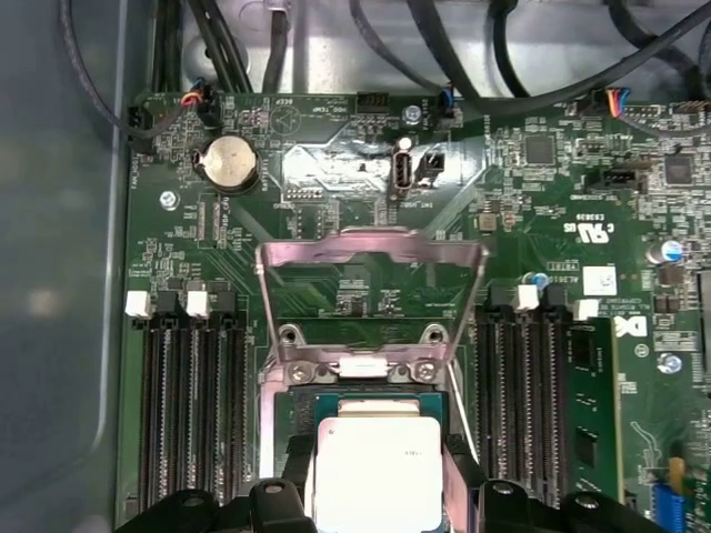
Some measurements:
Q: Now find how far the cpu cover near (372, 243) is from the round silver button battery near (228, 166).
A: 0.062 meters
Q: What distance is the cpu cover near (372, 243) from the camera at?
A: 0.171 meters
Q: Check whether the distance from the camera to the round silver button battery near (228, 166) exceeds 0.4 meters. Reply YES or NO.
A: NO
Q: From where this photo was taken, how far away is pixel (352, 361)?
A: 0.162 meters
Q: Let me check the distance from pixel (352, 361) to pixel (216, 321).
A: 0.053 meters
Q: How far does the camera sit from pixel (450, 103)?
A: 0.159 meters
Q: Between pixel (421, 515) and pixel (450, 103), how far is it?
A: 0.144 meters
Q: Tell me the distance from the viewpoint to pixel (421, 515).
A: 0.148 meters
